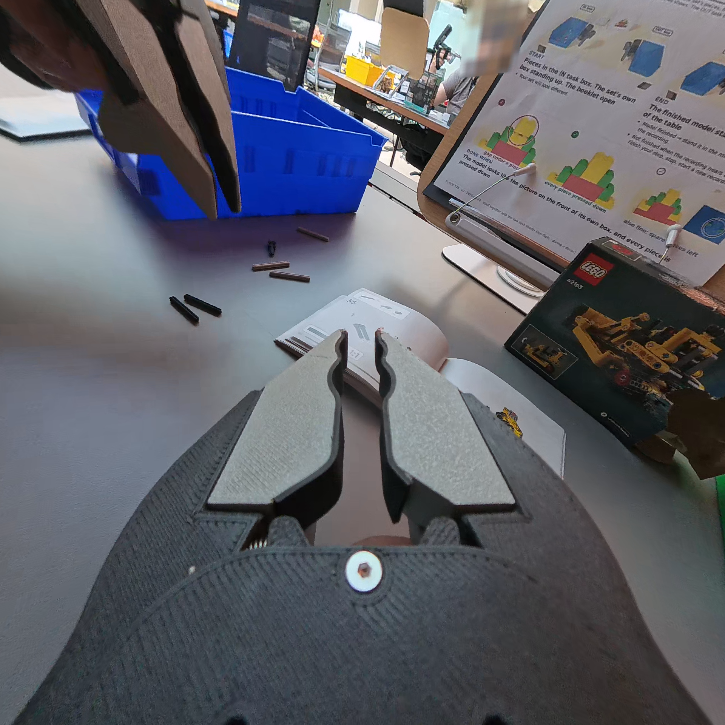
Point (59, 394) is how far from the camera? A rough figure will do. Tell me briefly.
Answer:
Point (59, 394) is at a depth of 17 cm.
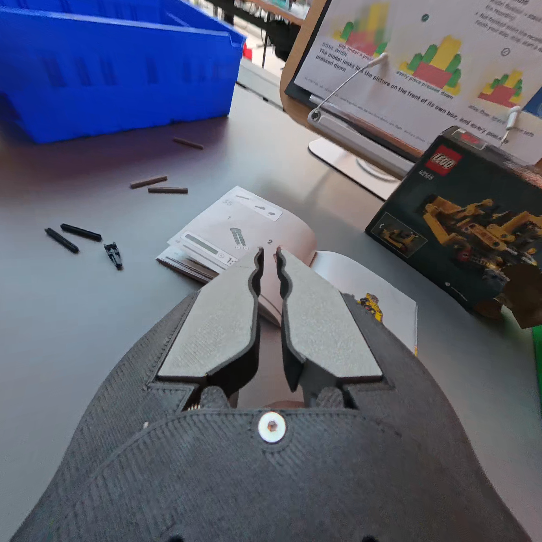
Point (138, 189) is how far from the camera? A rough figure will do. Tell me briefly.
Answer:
Point (138, 189) is at a depth of 24 cm.
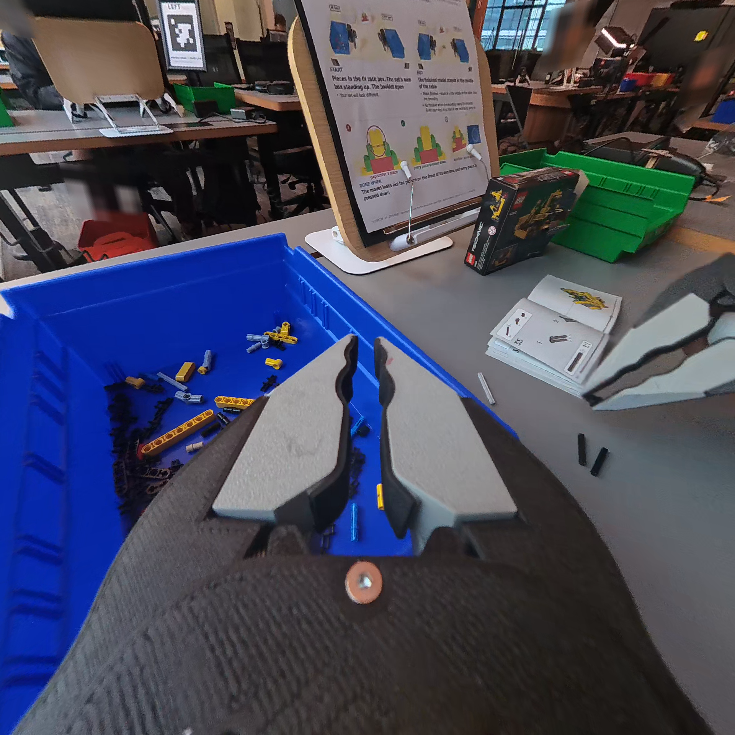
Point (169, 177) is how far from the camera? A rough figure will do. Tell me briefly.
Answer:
Point (169, 177) is at a depth of 172 cm.
